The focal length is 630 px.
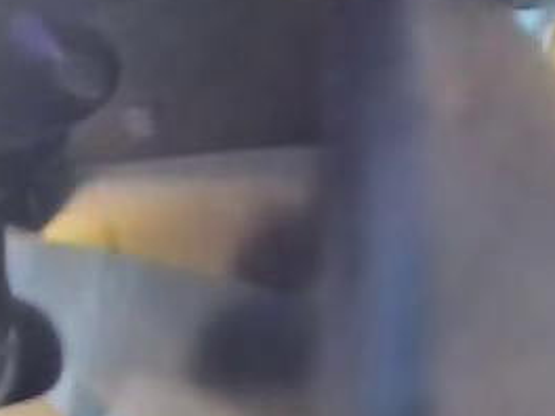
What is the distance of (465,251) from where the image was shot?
0.08 metres

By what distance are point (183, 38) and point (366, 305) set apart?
44mm

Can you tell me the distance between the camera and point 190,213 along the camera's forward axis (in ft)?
0.34

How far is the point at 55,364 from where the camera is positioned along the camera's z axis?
0.375ft

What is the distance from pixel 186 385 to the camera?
0.10 m

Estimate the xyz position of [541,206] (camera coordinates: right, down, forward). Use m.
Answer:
(0.034, 0.000, 0.082)

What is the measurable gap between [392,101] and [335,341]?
1.20 inches

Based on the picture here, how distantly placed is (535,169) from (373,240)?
23 mm

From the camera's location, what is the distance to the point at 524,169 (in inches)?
3.30

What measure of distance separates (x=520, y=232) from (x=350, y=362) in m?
0.03

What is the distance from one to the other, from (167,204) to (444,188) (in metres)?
0.04

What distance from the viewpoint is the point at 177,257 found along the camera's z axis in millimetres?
112

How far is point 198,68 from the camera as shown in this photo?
8.9cm

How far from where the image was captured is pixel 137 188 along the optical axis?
0.11m

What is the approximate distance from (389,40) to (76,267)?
0.240 feet

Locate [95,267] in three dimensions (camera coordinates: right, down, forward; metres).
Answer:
(-0.034, 0.011, 0.118)

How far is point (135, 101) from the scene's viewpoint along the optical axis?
9.0cm

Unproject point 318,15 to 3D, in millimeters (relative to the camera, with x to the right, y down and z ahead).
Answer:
(5, -24, 82)
